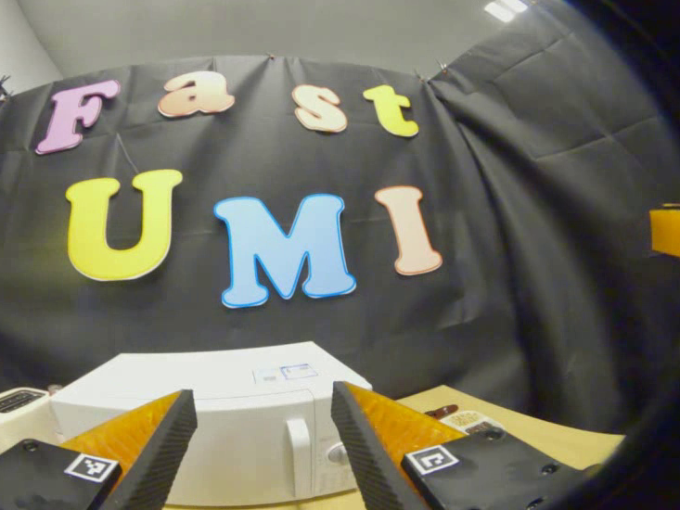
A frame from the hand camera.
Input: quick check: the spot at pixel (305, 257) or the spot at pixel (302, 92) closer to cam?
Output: Comparing the spot at pixel (305, 257) with the spot at pixel (302, 92), the nearer to the camera is the spot at pixel (305, 257).
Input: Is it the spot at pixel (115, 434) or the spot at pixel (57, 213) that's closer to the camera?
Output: Weighing the spot at pixel (115, 434) against the spot at pixel (57, 213) for camera distance, the nearer is the spot at pixel (115, 434).
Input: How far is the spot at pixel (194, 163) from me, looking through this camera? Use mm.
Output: The spot at pixel (194, 163) is at a depth of 715 mm.
